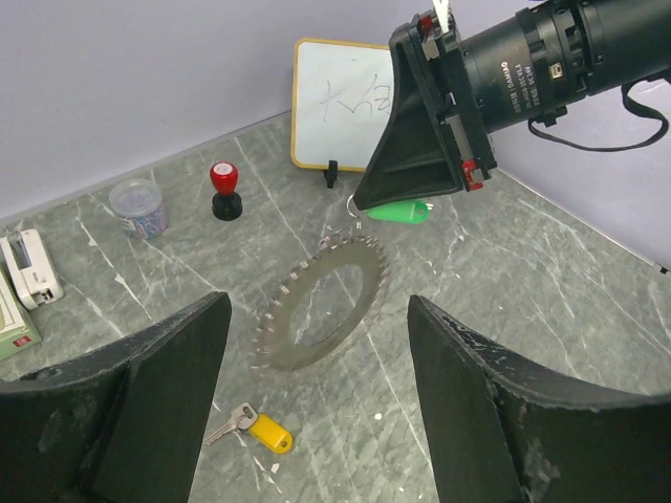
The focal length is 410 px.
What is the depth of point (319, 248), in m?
0.557
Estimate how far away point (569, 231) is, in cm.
64.4
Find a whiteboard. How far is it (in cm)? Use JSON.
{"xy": [343, 79], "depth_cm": 64.8}
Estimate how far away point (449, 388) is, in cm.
9.4
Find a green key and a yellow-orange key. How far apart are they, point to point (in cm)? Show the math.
Green key: at (406, 212), depth ≈ 30.7 cm
Yellow-orange key: at (266, 430), depth ≈ 39.1 cm
Gap in the image plane ≈ 23.2 cm
Depth gap = 39.1 − 30.7 = 8.4 cm
Straight-line distance = √(gap in the image plane² + depth gap²) = √(23.2² + 8.4²) = 24.7 cm
